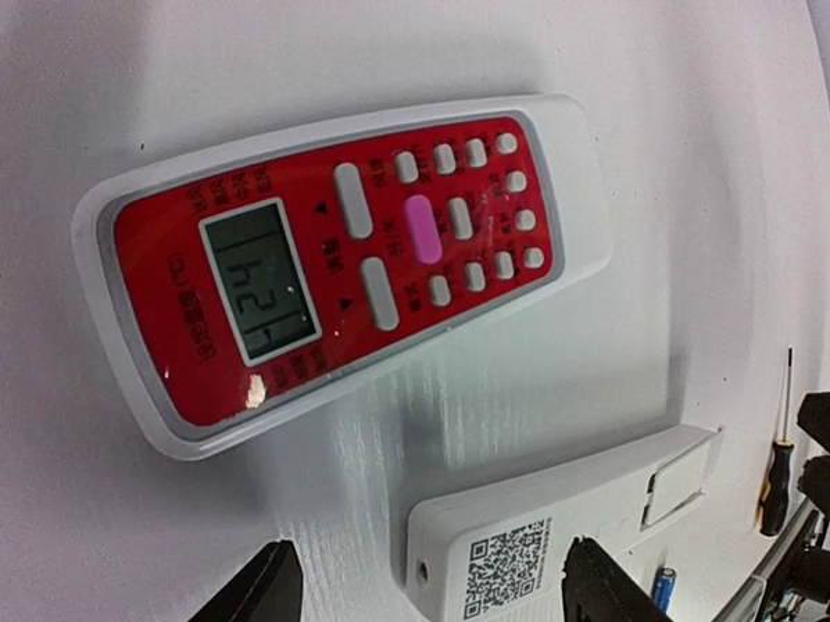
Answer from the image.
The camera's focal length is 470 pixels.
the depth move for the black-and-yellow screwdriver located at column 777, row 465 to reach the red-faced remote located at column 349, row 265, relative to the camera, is closer
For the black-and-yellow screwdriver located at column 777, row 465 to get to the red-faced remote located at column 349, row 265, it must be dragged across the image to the left.
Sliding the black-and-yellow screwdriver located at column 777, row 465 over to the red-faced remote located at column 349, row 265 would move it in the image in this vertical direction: up.
